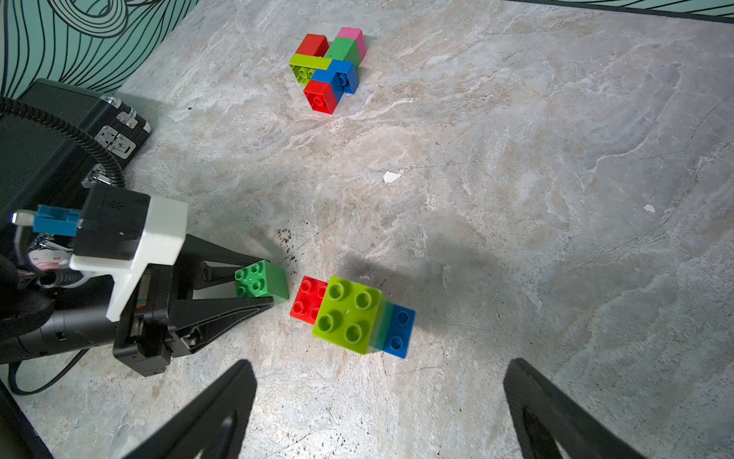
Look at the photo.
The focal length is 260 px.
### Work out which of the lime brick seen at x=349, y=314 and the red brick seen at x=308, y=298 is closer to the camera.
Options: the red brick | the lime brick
the lime brick

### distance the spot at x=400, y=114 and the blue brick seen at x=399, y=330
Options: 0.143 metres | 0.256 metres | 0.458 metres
0.256 metres

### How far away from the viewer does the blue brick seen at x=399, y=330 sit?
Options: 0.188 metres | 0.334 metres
0.188 metres

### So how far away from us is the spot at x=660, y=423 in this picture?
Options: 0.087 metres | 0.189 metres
0.189 metres

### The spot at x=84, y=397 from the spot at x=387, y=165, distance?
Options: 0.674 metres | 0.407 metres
0.407 metres

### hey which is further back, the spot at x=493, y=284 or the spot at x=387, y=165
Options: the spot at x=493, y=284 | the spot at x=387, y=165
the spot at x=387, y=165

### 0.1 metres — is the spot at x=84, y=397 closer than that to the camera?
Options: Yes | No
No

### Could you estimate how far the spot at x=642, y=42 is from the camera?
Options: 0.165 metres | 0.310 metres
0.310 metres

